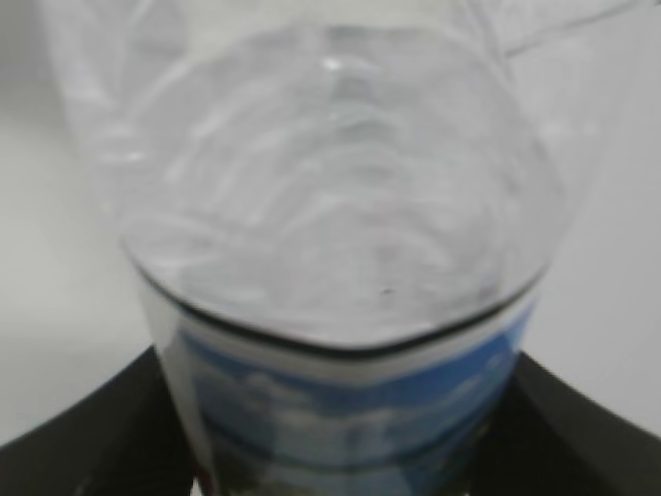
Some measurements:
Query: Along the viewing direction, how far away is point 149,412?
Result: 7.6 cm
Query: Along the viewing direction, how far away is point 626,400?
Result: 28.4 cm
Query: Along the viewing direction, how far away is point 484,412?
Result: 8.8 cm
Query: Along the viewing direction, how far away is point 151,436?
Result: 7.5 cm
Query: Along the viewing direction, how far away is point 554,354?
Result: 31.8 cm
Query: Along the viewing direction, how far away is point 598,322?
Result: 30.6 cm
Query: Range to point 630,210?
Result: 31.2 cm
